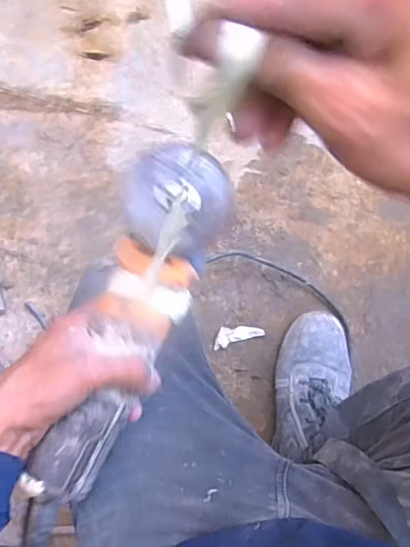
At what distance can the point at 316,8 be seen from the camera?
0.200 m

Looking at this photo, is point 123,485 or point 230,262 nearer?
point 123,485

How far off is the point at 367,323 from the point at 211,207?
487 mm

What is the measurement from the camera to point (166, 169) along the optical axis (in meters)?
0.412

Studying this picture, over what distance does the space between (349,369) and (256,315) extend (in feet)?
0.525

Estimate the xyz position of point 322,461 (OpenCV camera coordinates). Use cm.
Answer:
(11.2, 17.9, 47.1)

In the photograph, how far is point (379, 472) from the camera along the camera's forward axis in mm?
422

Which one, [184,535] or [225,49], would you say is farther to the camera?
[184,535]

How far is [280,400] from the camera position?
2.393 ft

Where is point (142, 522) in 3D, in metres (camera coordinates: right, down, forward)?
(-0.058, 0.227, 0.454)

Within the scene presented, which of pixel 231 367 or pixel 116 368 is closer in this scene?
pixel 116 368

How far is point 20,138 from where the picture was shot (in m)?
0.741

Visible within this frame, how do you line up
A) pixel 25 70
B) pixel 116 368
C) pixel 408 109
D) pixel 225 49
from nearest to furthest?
pixel 408 109 < pixel 225 49 < pixel 116 368 < pixel 25 70

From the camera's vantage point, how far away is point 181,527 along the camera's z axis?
44.4 cm

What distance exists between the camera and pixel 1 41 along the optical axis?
72.4 centimetres

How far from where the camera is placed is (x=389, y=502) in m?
0.400

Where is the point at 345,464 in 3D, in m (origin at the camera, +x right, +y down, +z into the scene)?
(0.125, 0.170, 0.439)

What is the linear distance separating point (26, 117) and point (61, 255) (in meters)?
0.186

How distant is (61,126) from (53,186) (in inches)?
3.15

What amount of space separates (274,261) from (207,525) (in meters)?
0.423

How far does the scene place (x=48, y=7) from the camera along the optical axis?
0.729 m

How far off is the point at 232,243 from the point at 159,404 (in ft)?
1.106

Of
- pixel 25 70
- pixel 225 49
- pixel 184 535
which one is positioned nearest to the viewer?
pixel 225 49
